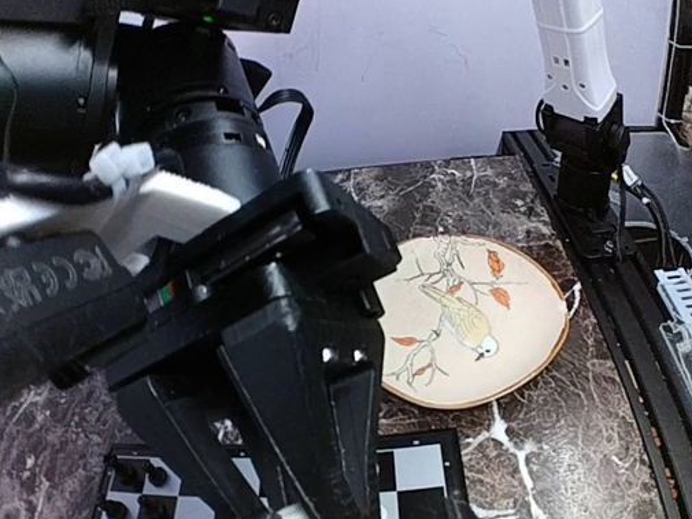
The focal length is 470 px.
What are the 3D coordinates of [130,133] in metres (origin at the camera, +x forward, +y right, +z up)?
(0.155, -0.078, 0.046)

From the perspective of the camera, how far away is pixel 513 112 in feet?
2.202

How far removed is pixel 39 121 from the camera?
125mm

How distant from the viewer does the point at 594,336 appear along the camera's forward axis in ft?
1.226

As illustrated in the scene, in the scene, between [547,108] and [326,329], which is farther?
[547,108]

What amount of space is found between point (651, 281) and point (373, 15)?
19.08 inches

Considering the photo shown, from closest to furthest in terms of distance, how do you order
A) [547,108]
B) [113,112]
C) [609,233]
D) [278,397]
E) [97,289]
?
[97,289] → [278,397] → [113,112] → [547,108] → [609,233]

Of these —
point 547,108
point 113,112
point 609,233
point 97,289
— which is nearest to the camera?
point 97,289

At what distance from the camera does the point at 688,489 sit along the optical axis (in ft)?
0.816

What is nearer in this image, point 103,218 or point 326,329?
point 103,218

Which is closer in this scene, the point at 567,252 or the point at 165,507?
the point at 165,507

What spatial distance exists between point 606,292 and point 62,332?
455 millimetres

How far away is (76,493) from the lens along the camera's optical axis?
12.64 inches

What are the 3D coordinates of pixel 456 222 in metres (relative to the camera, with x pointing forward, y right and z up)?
(0.527, 0.127, 0.043)

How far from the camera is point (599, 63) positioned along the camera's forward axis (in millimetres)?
347

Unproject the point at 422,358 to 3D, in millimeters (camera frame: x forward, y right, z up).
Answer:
(376, 63, -81)

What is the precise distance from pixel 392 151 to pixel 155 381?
0.653 meters

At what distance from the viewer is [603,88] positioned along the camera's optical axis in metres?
0.365

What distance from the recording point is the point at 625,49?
0.580 meters

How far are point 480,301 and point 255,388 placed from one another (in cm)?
33.8

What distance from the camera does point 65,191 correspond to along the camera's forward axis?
0.238 ft

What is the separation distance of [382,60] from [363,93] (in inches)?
2.31

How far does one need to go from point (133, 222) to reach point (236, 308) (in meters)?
0.032
